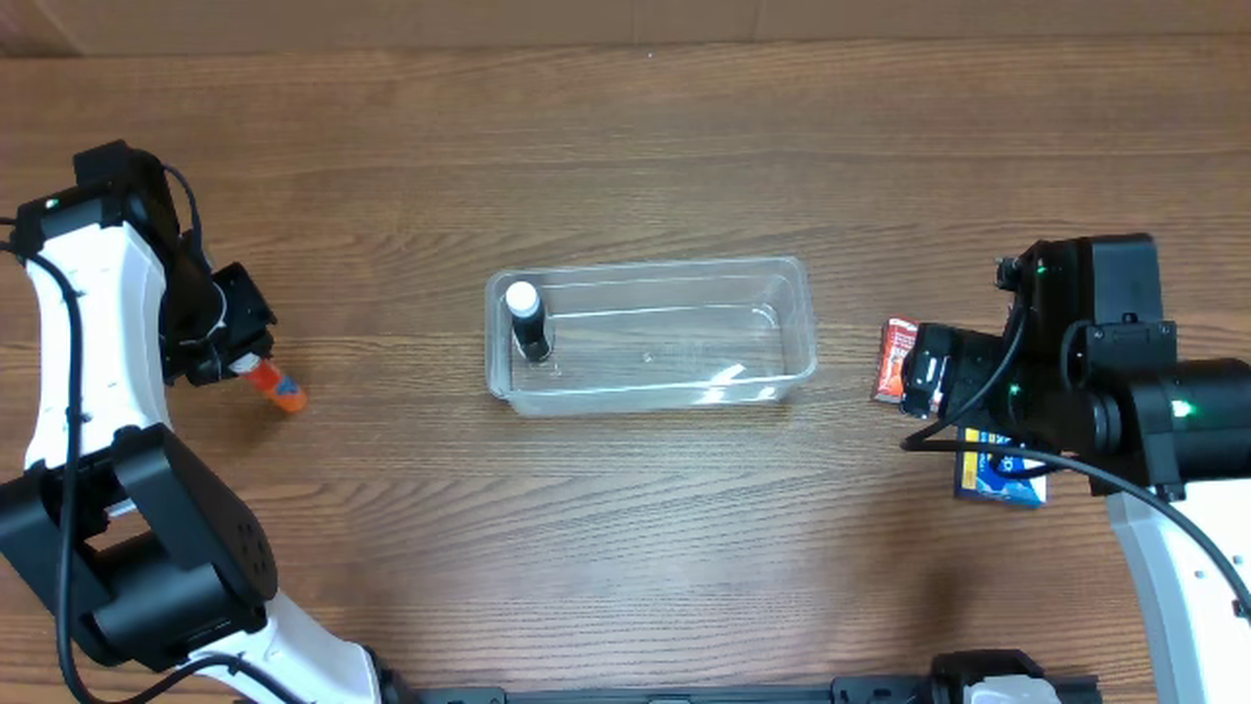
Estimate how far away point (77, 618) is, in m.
0.45
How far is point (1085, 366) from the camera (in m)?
0.49
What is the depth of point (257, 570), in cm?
49.1
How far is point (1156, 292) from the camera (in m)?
0.48
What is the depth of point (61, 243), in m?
0.54
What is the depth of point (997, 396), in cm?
58.6
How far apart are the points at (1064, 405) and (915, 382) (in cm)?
16.3
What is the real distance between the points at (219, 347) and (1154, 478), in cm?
65.7
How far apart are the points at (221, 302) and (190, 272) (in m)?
0.05
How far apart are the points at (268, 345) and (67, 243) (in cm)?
22.7
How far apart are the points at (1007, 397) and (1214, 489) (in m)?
0.16
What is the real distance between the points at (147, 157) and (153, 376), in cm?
25.0
